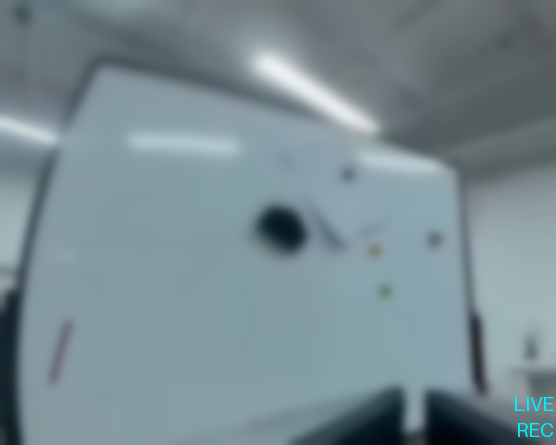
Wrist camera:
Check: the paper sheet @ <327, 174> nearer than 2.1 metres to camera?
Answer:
yes
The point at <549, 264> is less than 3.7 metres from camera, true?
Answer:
yes
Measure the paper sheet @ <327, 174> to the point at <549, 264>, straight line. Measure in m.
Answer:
About 2.66 metres, straight-line.
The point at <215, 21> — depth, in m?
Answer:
2.91 metres.
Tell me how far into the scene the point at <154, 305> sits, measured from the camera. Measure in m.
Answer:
Estimated at 0.68 metres.
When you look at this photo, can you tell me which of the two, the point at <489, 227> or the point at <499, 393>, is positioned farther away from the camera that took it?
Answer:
The point at <489, 227>, I'd say.
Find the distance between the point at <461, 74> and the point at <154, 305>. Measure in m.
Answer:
3.60 metres
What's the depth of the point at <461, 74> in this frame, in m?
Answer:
Approximately 2.86 metres.
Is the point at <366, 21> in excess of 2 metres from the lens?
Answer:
yes
